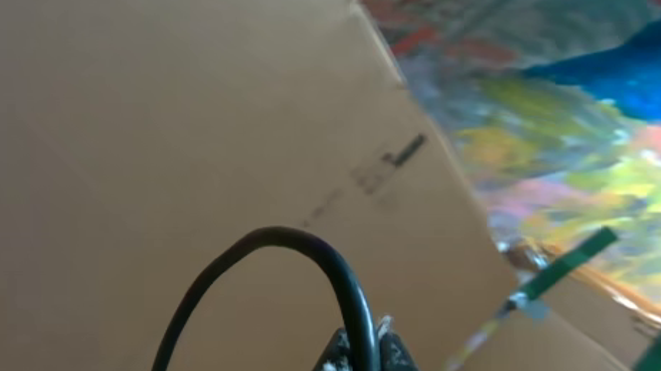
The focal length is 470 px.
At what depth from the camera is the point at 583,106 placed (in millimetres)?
1329

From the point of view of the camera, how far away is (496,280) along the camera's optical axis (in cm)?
101.0

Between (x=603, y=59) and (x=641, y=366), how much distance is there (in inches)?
36.67

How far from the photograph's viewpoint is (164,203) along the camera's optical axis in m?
0.540

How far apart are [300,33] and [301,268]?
13.27 inches

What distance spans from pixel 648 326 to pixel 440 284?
0.483 metres

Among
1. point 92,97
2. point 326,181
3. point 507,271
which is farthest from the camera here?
point 507,271

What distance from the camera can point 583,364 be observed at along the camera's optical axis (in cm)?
96.5

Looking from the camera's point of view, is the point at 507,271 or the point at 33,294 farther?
the point at 507,271

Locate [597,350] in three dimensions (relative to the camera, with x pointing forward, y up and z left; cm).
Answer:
(96.6, -36.5, -58.9)

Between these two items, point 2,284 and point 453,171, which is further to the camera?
point 453,171

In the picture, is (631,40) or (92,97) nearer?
(92,97)

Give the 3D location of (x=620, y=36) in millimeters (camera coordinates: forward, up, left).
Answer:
(1386, 474, -920)

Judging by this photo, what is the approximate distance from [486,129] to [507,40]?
0.413m

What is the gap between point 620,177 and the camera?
3.776ft

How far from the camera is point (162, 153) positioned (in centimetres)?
51.5

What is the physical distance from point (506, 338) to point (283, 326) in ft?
2.067

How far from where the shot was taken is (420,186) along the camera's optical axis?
74.2 cm

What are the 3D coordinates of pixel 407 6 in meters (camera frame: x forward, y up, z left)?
(2.091, 0.816, -0.354)

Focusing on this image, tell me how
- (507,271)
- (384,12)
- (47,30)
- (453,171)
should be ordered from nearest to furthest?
(47,30) → (453,171) → (507,271) → (384,12)

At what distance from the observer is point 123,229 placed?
527 mm

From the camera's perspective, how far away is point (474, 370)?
42.67 inches

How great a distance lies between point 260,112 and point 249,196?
0.109 metres
